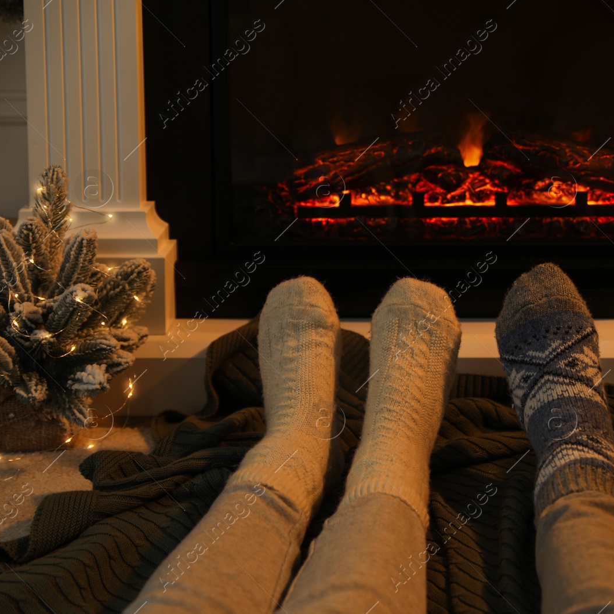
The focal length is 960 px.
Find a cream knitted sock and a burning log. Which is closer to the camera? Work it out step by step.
Cream knitted sock: pixel (406, 393), depth: about 102.7 cm
Burning log: pixel (372, 163), depth: about 149.9 cm
Comparison: 102.7 < 149.9
Closer: cream knitted sock
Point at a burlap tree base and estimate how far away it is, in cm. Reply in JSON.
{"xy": [22, 424], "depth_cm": 121.2}
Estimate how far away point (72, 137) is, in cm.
140.0
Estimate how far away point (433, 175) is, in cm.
150.4
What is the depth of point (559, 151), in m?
1.49
